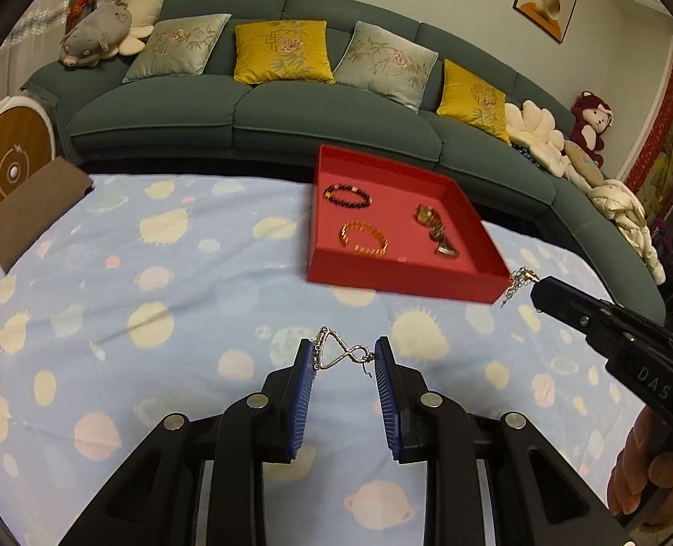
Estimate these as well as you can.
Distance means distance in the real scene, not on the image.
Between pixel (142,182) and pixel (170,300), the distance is 232 mm.
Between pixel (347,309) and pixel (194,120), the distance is 810 mm.
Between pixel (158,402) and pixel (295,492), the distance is 121 mm.
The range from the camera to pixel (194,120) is 699 mm.
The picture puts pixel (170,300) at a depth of 224 mm.
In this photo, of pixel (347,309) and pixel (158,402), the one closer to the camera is pixel (158,402).
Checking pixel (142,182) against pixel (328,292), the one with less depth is pixel (328,292).
